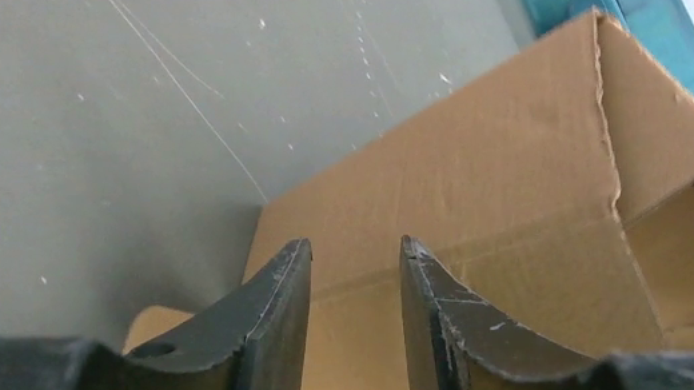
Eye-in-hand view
To center the gripper on the matt brown cardboard paper box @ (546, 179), go left or right? -> Right
Distance from the jaw tips to the matt brown cardboard paper box along the approach axis? -> Roughly 0.5 centimeters
